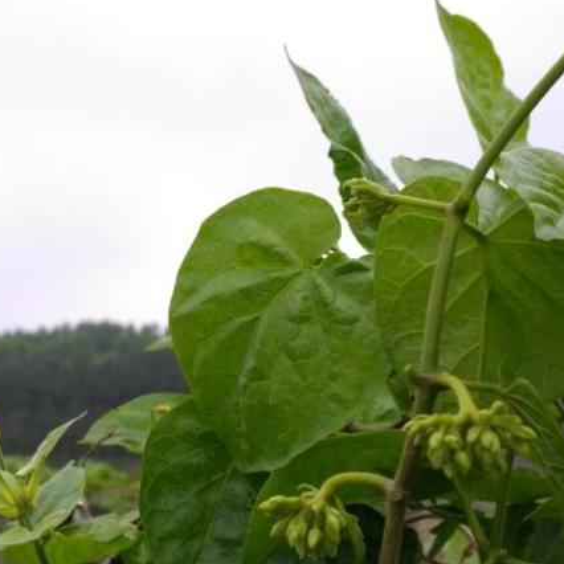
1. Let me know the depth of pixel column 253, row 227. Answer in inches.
Roughly 22.9 inches
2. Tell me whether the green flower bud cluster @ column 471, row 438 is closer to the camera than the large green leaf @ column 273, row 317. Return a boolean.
True
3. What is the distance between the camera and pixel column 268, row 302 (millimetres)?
Roughly 576 millimetres
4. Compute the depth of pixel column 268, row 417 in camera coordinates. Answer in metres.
Roughly 0.558 metres
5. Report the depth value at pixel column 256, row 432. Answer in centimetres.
Roughly 55.9 centimetres
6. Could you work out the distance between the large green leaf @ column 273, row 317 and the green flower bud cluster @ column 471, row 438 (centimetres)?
Roughly 14.5 centimetres
